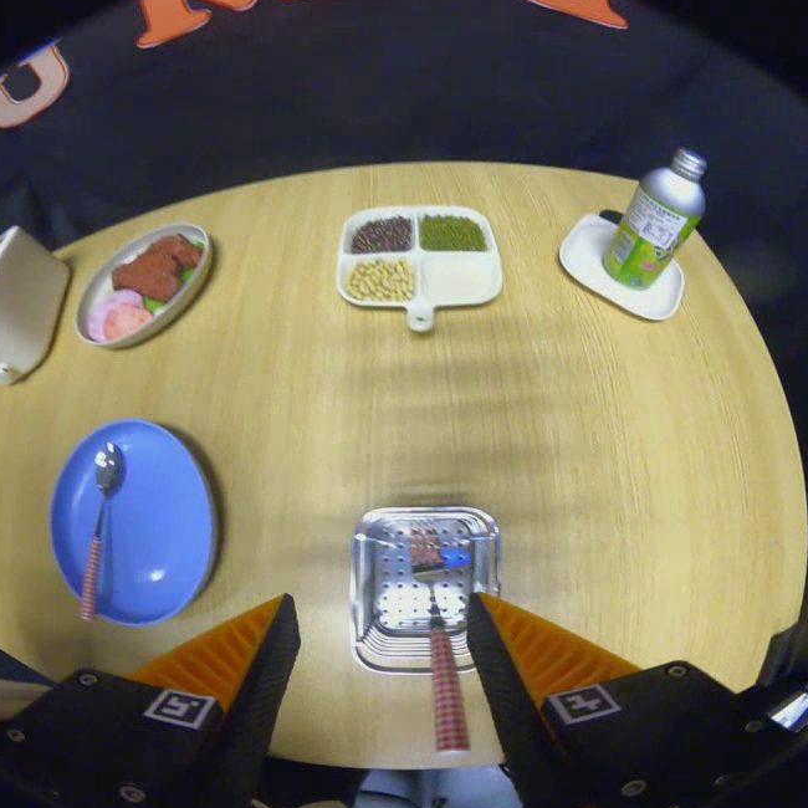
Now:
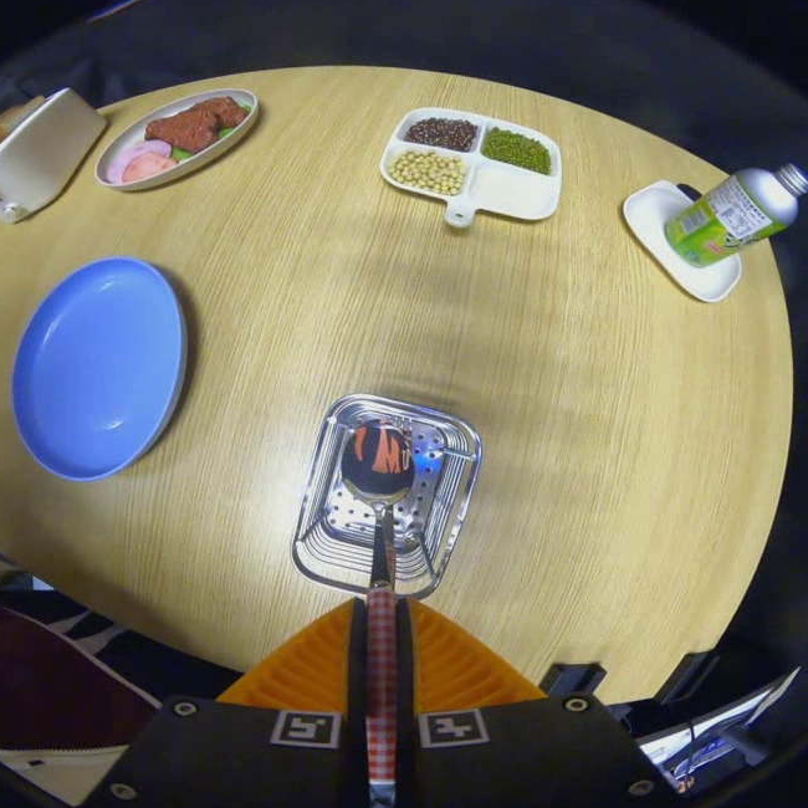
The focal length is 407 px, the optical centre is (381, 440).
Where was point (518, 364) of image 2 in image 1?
[515, 441]
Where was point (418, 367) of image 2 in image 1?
[424, 470]
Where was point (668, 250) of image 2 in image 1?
[612, 284]
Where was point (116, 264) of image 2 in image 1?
[124, 427]
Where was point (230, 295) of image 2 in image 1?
[239, 439]
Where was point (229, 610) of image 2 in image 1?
[316, 722]
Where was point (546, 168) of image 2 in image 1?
[481, 244]
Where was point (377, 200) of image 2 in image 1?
[344, 322]
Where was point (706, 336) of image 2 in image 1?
[674, 352]
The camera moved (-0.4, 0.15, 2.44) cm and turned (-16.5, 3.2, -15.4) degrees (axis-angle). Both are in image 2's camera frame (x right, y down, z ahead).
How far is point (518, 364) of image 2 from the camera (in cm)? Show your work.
In image 1: (515, 441)
Lens distortion: too large to triangulate
Depth ≈ 27.7 cm
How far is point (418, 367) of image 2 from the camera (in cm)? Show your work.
In image 1: (424, 470)
Lens distortion: too large to triangulate
Depth ≈ 27.9 cm
